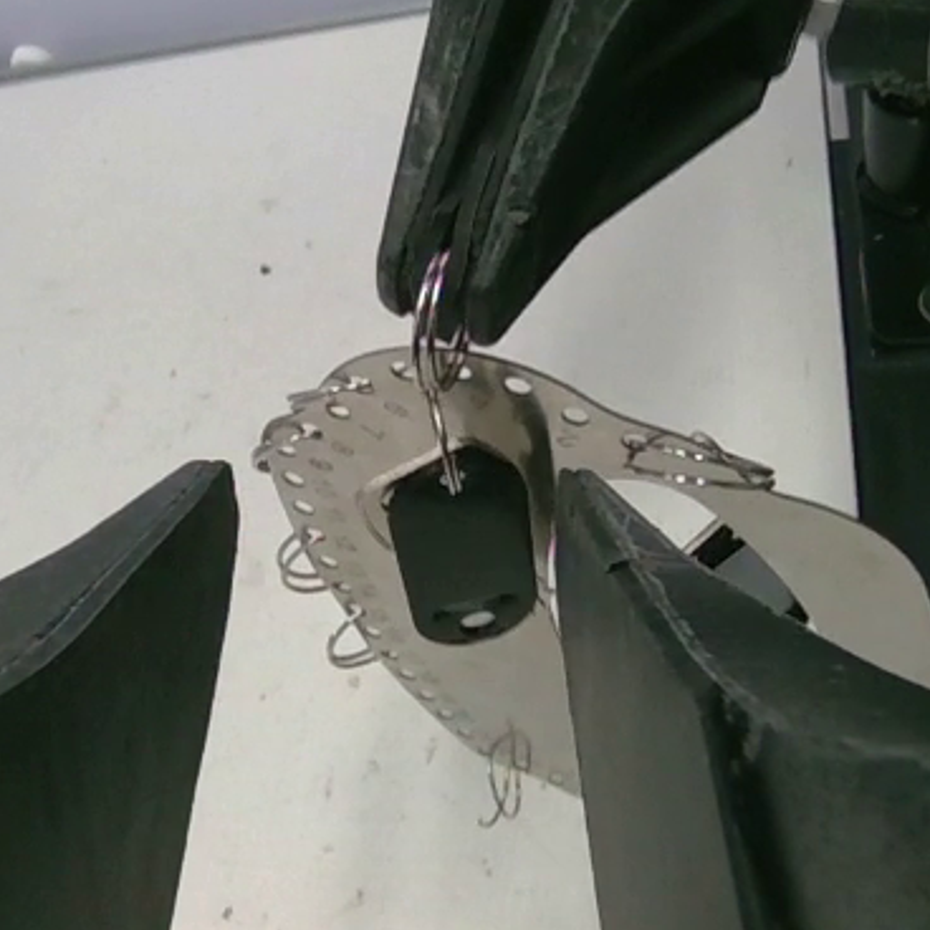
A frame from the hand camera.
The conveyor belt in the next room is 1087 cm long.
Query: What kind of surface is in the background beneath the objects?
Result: A flat white surface
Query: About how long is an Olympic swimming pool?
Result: An Olympic swimming pool is 50 metres long.
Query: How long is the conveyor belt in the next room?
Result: The conveyor belt in the next room is 1087 cm long.
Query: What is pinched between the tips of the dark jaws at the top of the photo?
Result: It is a metal ring, like a key ring.
Query: Can I get the width of the object seen at (463,547) (m)?
Result: approximately 0.020 m
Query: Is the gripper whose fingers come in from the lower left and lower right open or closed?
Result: The gripper is open, with its fingers spread apart.
